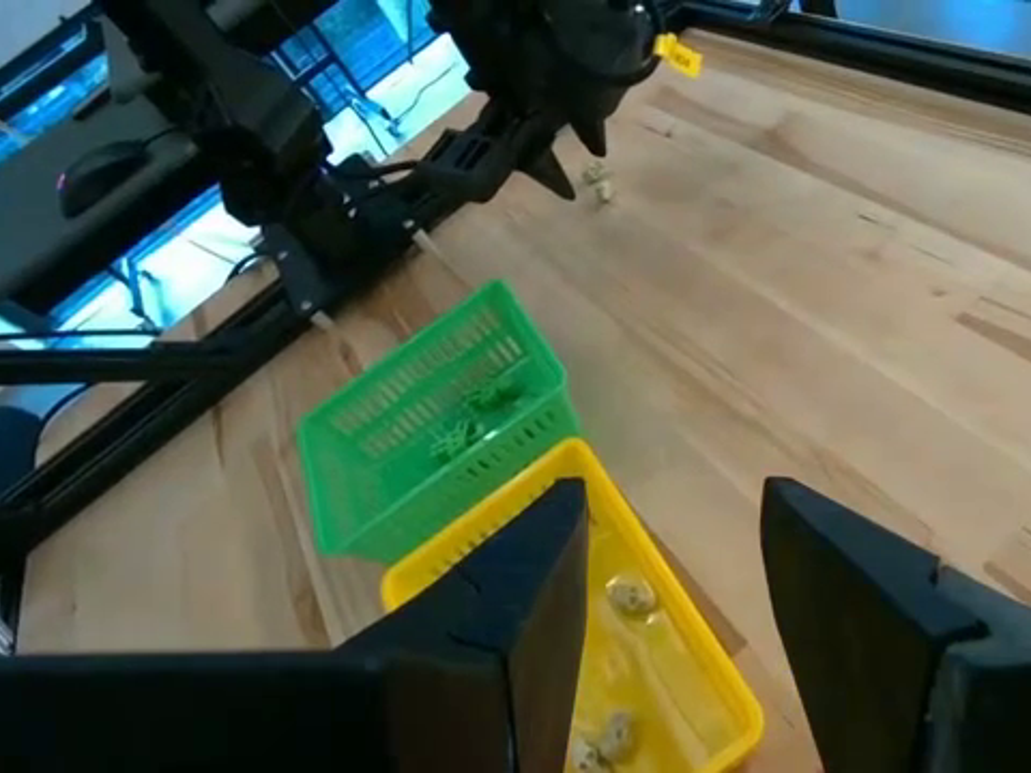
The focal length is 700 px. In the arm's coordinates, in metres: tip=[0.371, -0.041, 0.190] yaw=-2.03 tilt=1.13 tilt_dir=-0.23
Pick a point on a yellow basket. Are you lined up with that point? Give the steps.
Yellow basket: at (660, 673)
Spot straight below the gripper: below the image
Error right in the image: about -0.083 m
Error up in the image: about 0.044 m
Image right, in the arm's axes = (cos(yaw), sin(yaw)) = (cos(-2.03), sin(-2.03)) = (-0.443, -0.896)
Image up, in the arm's axes = (-sin(yaw), cos(yaw)) = (0.896, -0.443)
Move = error right * image right + error up * image up = -0.083 * (-0.443, -0.896) + 0.044 * (0.896, -0.443) = (0.076, 0.055) m
Target = tip + move = (0.371, -0.041) + (0.076, 0.055) = (0.447, 0.014) m
Length of the move = sqrt(0.076^2 + 0.055^2) = 0.094 m
Lined up (within 0.02 m)? 0.094 >= 0.02, so no
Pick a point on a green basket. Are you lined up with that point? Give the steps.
Green basket: at (445, 419)
Spot straight below the gripper: below the image
Error right in the image: about -0.216 m
Error up in the image: about 0.213 m
Image right, in the arm's axes = (cos(yaw), sin(yaw)) = (cos(-2.03), sin(-2.03)) = (-0.443, -0.896)
Image up, in the arm's axes = (-sin(yaw), cos(yaw)) = (0.896, -0.443)
Move = error right * image right + error up * image up = -0.216 * (-0.443, -0.896) + 0.213 * (0.896, -0.443) = (0.287, 0.099) m
Target = tip + move = (0.371, -0.041) + (0.287, 0.099) = (0.658, 0.058) m
Length of the move = sqrt(0.287^2 + 0.099^2) = 0.304 m
Lined up (within 0.02 m)? 0.304 >= 0.02, so no
